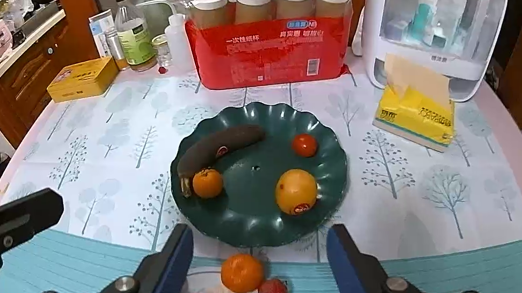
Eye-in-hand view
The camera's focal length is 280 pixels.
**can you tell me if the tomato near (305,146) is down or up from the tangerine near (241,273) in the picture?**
up

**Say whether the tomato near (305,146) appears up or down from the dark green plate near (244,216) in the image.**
up

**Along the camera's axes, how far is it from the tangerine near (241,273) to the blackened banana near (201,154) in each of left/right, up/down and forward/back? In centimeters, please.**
6.1 cm to the left; 12.4 cm up; 10.7 cm forward

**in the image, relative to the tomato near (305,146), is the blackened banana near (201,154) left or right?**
left

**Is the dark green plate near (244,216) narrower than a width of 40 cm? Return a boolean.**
true

